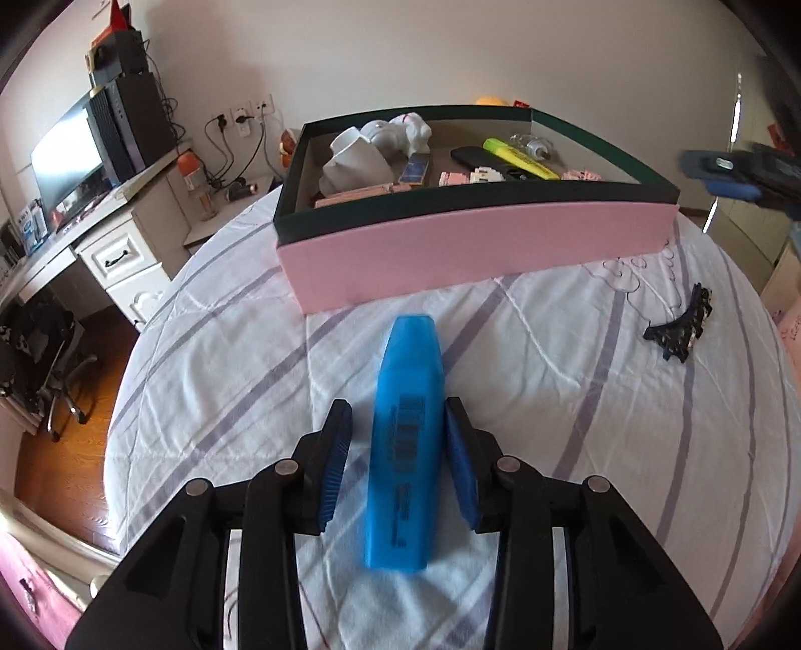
the blue highlighter @ <410, 396> camera range: 10.6 centimetres
the blue highlighter @ <410, 396> breadth: 2.4 centimetres
